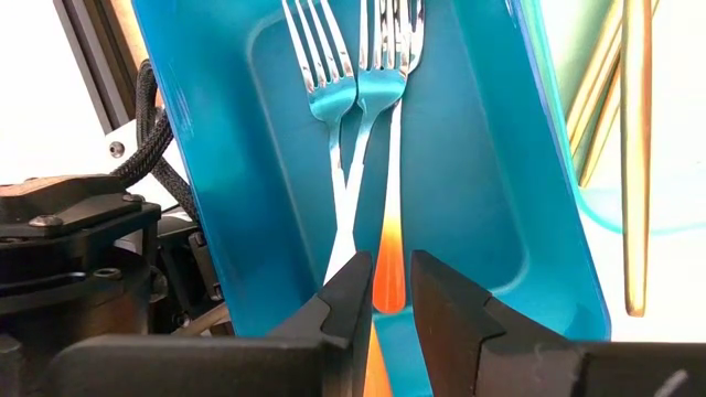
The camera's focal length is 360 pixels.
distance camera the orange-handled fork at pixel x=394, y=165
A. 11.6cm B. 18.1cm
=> B
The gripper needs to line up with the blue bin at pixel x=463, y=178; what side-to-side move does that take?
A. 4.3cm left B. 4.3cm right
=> B
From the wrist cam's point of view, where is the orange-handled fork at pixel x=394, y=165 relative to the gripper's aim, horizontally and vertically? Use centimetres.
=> 0.9cm right and 1.1cm up
